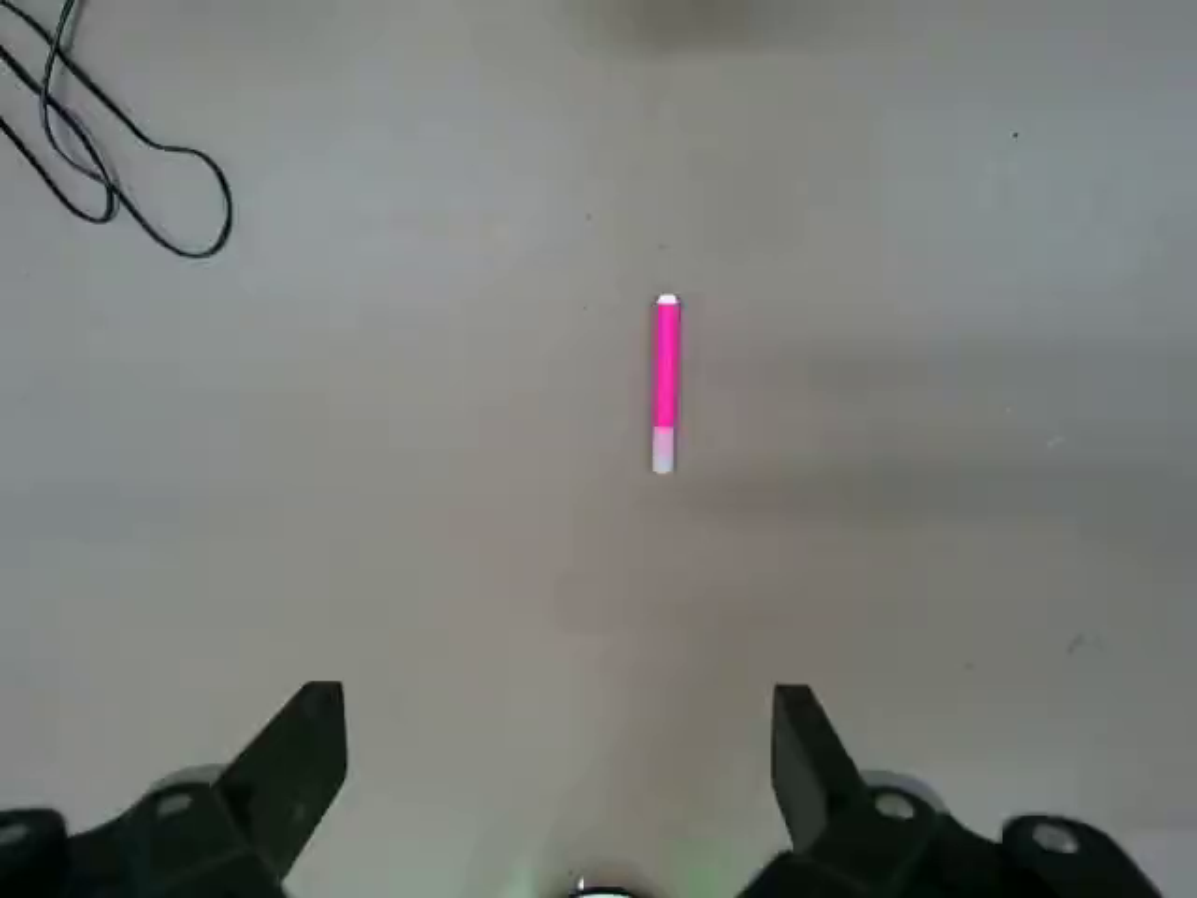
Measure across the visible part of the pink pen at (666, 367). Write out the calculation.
True span: about 13.3 cm
Opposite edges: (664, 472), (669, 294)
Span in pixels = sqrt((669 - 664)^2 + (472 - 294)^2) = 178 px
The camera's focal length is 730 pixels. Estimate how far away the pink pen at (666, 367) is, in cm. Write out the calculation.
Distance = focal length * true span / span in pixels = 730 * 13.3 / 178 = 54.5 cm
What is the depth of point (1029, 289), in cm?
52.3
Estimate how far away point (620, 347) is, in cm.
54.6
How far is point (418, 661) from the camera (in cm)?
61.8
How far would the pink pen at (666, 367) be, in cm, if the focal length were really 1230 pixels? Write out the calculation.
Distance = focal length * true span / span in pixels = 1230 * 13.3 / 178 = 91.9 cm
